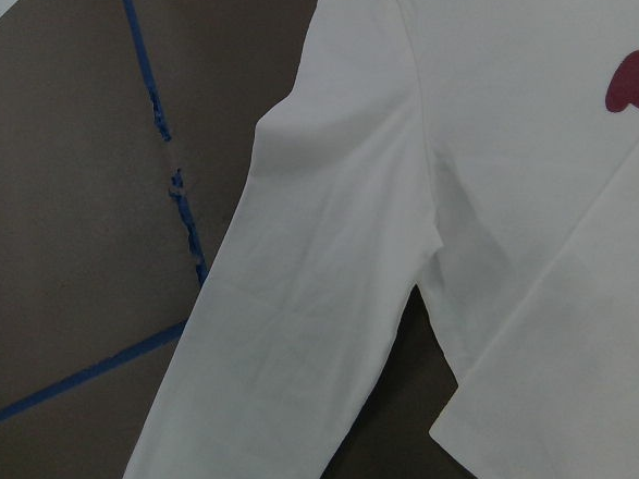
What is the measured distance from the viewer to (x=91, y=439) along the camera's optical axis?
39.4cm

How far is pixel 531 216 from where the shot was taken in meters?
0.269

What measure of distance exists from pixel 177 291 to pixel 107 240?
0.295ft

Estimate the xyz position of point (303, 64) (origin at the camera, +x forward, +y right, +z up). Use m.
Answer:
(0.350, -0.011, 0.122)

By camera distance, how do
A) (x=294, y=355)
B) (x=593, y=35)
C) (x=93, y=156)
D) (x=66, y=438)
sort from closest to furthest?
(x=593, y=35) → (x=294, y=355) → (x=66, y=438) → (x=93, y=156)

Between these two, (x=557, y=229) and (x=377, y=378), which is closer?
(x=557, y=229)

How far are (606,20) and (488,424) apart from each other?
0.734 feet

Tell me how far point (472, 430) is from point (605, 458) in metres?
0.062

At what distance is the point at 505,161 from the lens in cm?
27.9

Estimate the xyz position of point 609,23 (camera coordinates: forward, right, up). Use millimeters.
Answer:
(266, 154, 115)

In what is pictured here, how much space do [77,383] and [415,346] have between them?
28.4cm

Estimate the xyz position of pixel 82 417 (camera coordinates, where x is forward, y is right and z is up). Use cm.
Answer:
(40.2, -18.9, -14.2)

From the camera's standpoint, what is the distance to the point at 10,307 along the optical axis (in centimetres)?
46.2

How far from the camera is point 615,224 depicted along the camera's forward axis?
251 mm

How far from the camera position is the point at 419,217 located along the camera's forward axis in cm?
29.7

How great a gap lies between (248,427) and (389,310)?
123 millimetres

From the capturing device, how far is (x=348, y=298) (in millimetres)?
311

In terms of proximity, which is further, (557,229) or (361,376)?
(361,376)

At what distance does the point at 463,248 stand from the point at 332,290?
0.276 ft

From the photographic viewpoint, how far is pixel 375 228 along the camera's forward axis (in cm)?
30.9

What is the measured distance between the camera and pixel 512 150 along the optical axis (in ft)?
0.914

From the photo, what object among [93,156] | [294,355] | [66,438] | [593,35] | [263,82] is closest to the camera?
[593,35]
